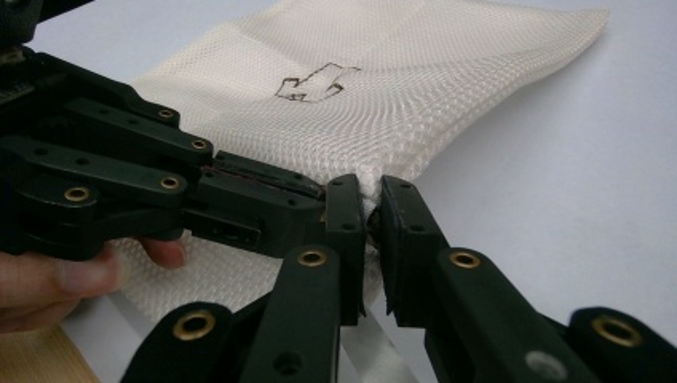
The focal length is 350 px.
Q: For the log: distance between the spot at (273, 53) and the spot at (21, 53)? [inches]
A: 7.6 in
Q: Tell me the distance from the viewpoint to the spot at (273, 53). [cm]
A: 29.5 cm
